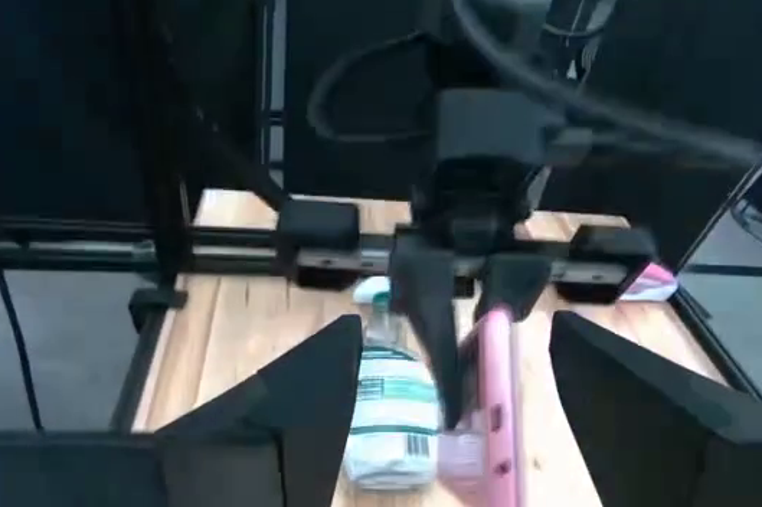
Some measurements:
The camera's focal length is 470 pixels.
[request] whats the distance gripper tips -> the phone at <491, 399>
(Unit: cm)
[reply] 4.8
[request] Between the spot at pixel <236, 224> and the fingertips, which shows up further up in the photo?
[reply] the spot at pixel <236, 224>
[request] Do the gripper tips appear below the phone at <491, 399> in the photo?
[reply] no
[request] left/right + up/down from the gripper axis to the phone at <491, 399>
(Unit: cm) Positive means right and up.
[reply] 1.5, -3.9
